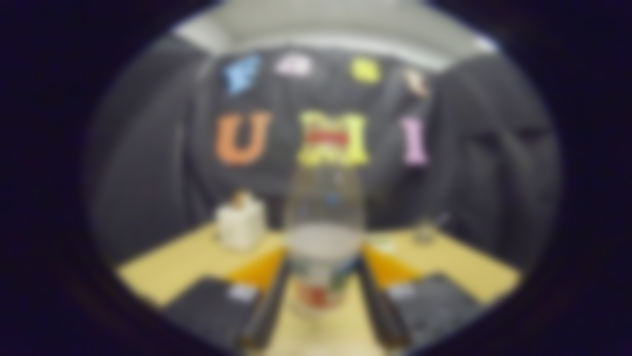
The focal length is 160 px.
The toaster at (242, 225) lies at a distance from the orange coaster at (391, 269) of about 0.479 m.
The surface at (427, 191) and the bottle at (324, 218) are 0.940 m apart.
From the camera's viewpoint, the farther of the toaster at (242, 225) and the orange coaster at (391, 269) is the toaster.
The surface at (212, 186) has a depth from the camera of 0.743 m.
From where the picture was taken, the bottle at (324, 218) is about 0.096 m away.
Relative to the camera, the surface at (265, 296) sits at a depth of 0.065 m.
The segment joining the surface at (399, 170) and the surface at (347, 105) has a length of 0.490 m.
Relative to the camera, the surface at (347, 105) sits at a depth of 0.816 m.
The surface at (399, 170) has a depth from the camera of 0.779 m.
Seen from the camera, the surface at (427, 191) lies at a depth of 0.785 m.
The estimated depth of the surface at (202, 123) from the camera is 0.736 m.
